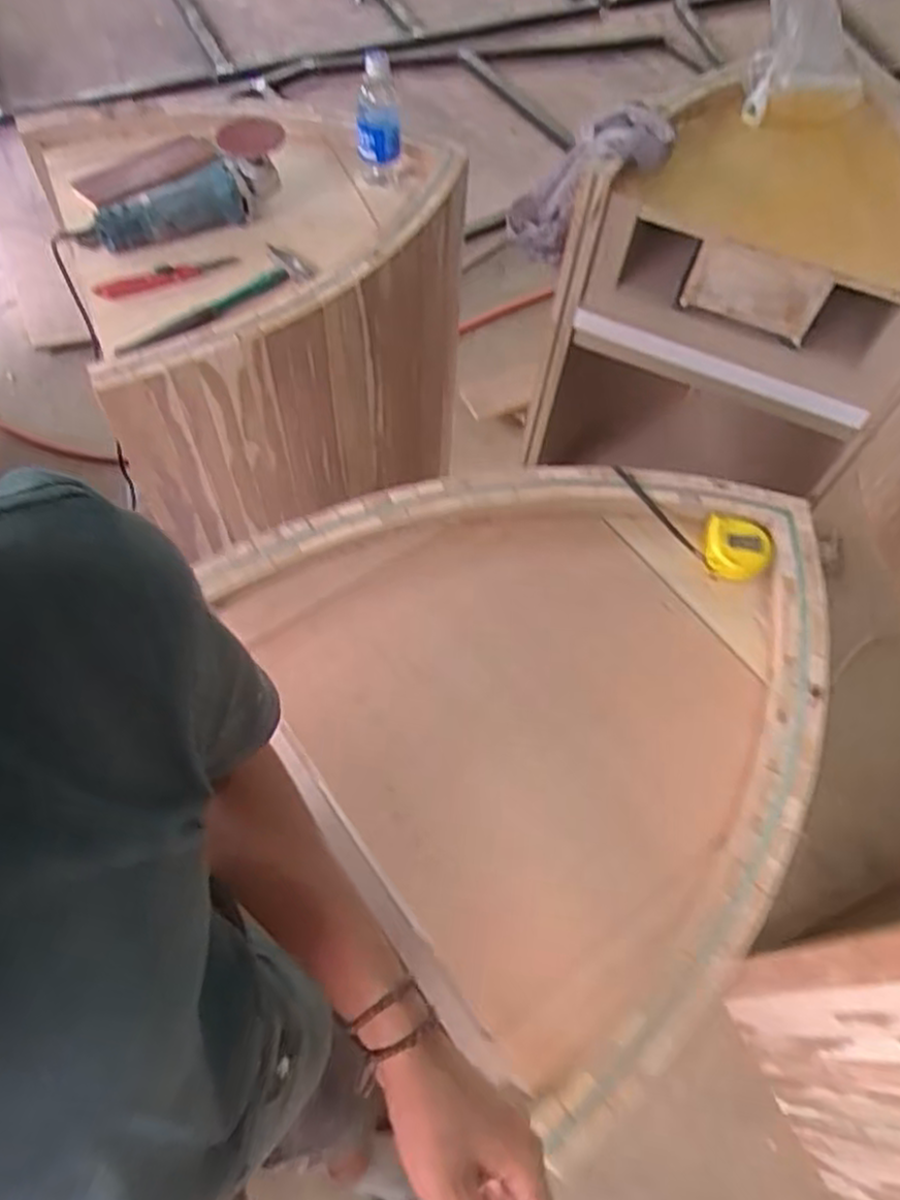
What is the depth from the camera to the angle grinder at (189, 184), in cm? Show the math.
Edge pixels: (67, 237), (274, 164)
Actual size across the view ≈ 32.1 cm
Size in the image = √((274 − 67)² + (237 − 164)²) = 219 px
Focal length ≈ 770 px
Distance = focal length × actual size / size in the image = 770 × 32.1 / 219 = 112.9 cm
